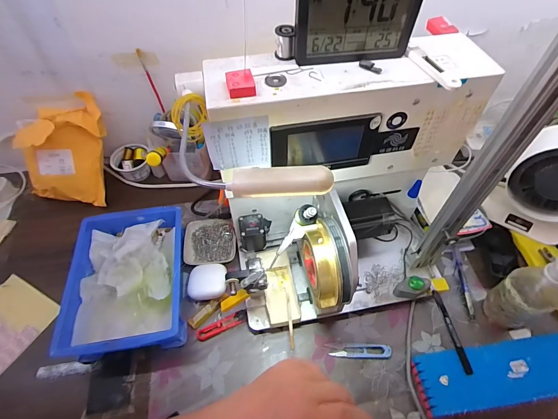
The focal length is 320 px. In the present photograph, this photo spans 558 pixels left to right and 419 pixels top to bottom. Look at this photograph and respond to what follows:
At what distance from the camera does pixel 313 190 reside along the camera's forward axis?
0.861 ft

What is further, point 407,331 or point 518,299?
point 407,331

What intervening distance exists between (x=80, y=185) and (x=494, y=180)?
30.35 inches

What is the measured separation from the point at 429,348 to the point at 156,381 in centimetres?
44.1

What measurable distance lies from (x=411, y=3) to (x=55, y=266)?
831 millimetres

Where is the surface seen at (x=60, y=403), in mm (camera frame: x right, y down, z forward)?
(-327, 289, 477)

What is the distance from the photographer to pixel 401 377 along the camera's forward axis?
0.50 meters

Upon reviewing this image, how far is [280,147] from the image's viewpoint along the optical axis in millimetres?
399

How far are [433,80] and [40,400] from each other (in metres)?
0.70

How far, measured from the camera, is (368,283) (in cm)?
56.7

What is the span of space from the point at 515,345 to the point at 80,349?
661mm

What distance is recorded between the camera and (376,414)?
473 millimetres

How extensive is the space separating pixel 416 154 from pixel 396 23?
17.7cm

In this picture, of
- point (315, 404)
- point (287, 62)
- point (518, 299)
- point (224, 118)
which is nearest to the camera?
point (315, 404)

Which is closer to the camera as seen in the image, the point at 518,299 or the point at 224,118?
the point at 224,118

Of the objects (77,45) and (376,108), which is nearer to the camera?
(376,108)

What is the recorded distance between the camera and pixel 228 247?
0.64 meters

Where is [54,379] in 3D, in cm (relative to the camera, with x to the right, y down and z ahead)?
(-35.8, 27.0, 50.9)

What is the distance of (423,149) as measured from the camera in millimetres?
458

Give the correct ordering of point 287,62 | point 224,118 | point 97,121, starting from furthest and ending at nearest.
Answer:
point 97,121
point 287,62
point 224,118

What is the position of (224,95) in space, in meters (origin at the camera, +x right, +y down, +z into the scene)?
(-0.060, -0.125, 0.351)

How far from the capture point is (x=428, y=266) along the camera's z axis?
0.59 m

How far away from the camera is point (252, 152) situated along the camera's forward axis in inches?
15.88
